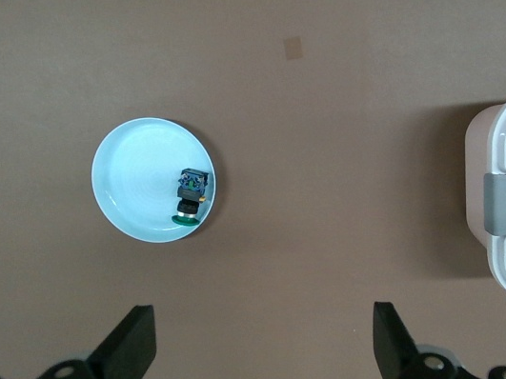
> Judging by the image, how wide do you think the blue plate at (126, 186) is? Measure in cm. Answer in JSON.
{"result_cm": 18.4}
> How much is the distance from the blue-and-green switch at (192, 193) to the blue plate at (126, 186)? Measure in cm. Answer in JSON.
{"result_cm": 11.4}
